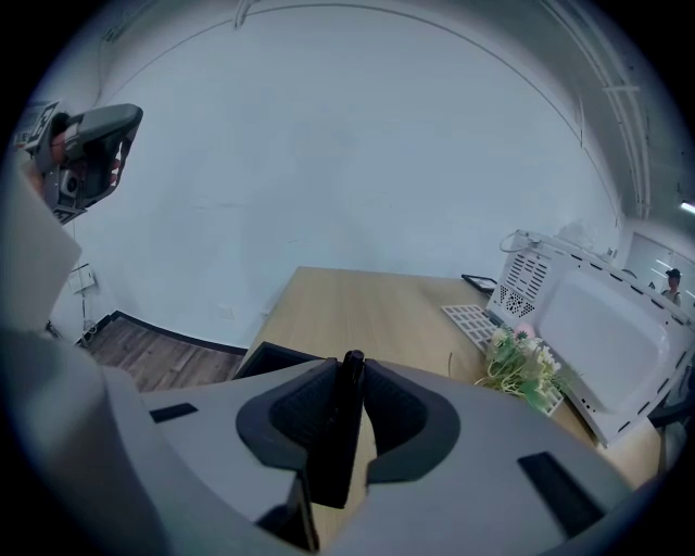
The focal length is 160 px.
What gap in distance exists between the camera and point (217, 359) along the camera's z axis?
94.1cm

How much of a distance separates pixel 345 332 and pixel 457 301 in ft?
1.299

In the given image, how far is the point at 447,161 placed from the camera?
1.888 feet

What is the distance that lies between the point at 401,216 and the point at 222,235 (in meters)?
0.848

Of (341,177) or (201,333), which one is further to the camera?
(201,333)

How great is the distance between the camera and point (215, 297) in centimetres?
80.0

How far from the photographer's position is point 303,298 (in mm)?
418

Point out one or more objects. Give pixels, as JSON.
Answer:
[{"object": "flowers", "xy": [520, 364]}]

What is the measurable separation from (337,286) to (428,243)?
0.518 metres

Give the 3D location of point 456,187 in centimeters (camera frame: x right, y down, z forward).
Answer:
(50.0, -42.6, 62.6)

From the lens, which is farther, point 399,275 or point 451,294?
point 399,275

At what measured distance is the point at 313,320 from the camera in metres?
0.338

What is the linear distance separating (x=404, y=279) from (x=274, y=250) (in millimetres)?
586

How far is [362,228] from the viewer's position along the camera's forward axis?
0.699 meters

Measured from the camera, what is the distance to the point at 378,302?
0.440 metres

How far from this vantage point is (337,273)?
60.9 centimetres

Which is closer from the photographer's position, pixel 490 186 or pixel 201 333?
pixel 490 186

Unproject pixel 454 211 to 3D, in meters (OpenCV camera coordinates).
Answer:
(0.504, -0.324, 0.675)
